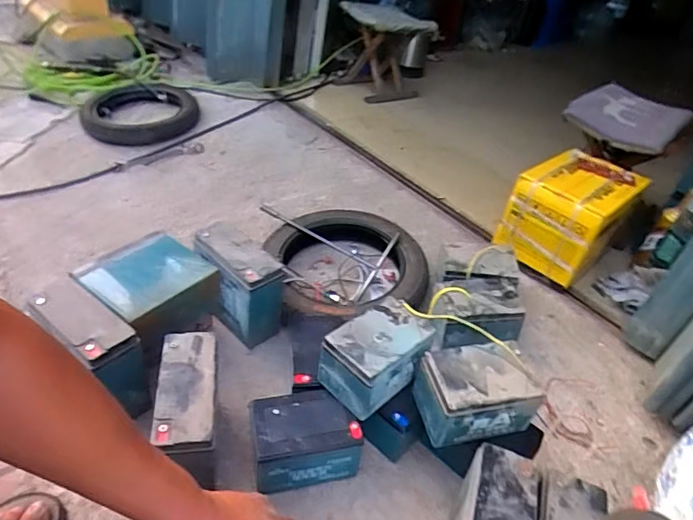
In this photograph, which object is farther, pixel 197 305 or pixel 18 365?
pixel 197 305

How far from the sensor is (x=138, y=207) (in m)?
1.225

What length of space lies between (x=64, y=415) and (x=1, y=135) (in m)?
1.352

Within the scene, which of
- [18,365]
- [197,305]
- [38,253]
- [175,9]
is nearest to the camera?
[18,365]

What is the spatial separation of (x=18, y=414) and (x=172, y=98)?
1389 mm

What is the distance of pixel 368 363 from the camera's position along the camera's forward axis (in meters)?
0.692

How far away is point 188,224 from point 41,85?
909 mm

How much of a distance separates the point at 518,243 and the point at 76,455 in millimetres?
966

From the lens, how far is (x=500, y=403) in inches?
26.58

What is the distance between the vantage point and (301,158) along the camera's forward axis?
4.697ft

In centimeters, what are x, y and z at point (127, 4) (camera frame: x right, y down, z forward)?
(-85.3, -99.7, 195.3)

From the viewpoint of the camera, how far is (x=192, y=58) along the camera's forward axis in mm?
1840

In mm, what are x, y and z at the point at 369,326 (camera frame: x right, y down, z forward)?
(34, 99, 746)

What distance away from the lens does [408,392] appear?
791 mm

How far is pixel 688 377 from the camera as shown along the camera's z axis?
0.807m

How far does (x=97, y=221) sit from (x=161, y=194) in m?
0.165

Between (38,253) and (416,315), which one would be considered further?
(38,253)

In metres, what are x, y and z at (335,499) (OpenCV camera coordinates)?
(-0.017, 0.350, 0.733)

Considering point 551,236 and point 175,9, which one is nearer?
point 551,236

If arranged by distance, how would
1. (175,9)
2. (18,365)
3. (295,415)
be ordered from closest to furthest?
(18,365) → (295,415) → (175,9)

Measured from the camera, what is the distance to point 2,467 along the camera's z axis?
2.441 ft

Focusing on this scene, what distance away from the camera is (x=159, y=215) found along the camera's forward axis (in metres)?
1.220

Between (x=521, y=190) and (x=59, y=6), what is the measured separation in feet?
5.975
